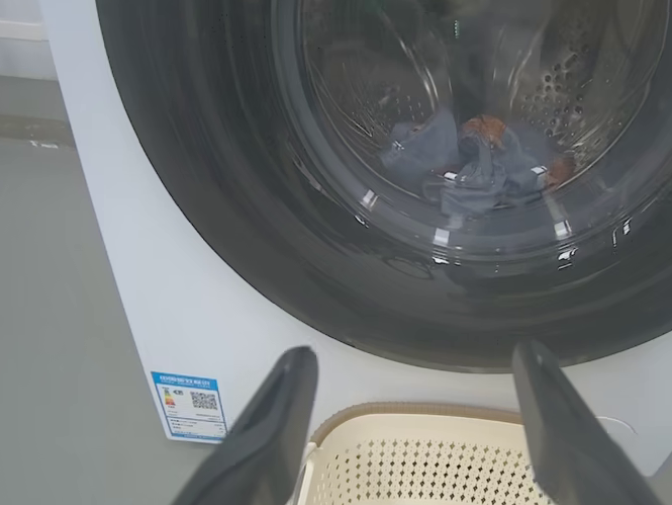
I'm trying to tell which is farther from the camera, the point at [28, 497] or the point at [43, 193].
The point at [43, 193]
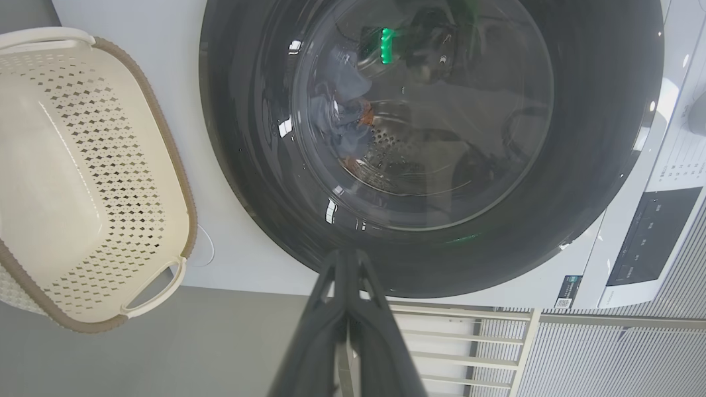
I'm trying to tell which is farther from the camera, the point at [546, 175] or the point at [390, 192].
The point at [390, 192]
